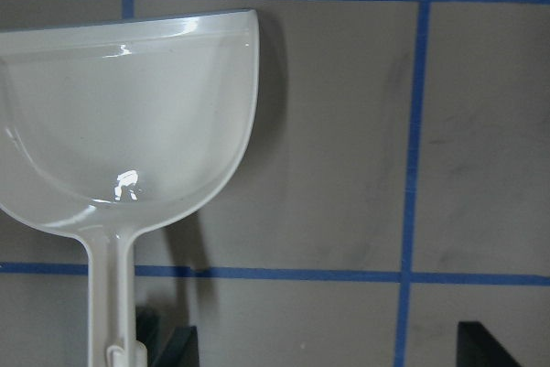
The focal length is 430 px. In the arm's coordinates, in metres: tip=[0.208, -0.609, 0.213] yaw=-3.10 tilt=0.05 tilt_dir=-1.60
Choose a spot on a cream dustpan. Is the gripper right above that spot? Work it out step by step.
Cream dustpan: at (126, 118)
Going straight down, the gripper lands at: (310, 235)
Error right in the image ≈ -0.153 m
Error up in the image ≈ 0.103 m
Image right, in the arm's axes = (cos(yaw), sin(yaw)) = (cos(-3.10), sin(-3.10)) = (-0.999, -0.042)
Image up, in the arm's axes = (-sin(yaw), cos(yaw)) = (0.042, -0.999)
Move = error right × image right + error up × image up = -0.153 × (-0.999, -0.042) + 0.103 × (0.042, -0.999) = (0.157, -0.096) m
Target = tip + move = (0.208, -0.609) + (0.157, -0.096) = (0.365, -0.705) m
Length of the move = √(0.157² + (-0.096)²) = 0.184 m
Lined up (within 0.02 m)? 0.184 ≥ 0.02, so no
